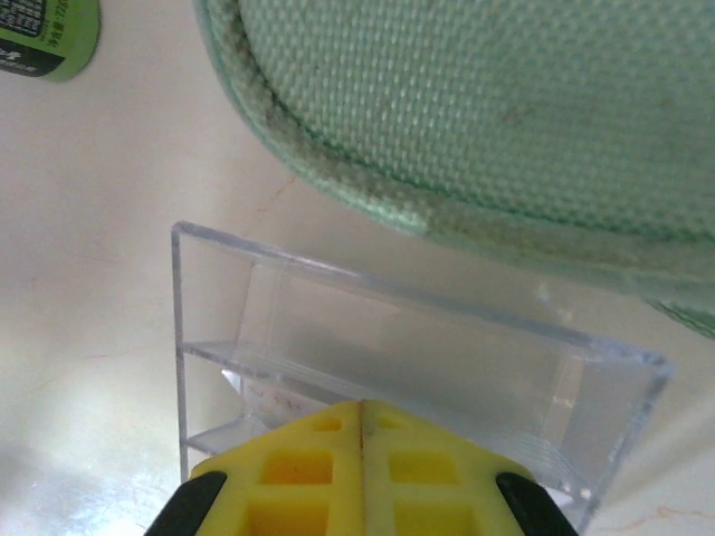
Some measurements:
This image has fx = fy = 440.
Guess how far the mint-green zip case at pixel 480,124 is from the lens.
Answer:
Looks like 0.050 meters.
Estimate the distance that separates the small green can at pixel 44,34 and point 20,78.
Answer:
Just about 0.046 meters.
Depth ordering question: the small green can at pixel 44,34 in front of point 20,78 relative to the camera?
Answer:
Yes.
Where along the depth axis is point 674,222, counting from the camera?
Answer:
0.047 meters, roughly.
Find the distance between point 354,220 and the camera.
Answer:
Somewhere near 0.151 meters.
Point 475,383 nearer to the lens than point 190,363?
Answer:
Yes.
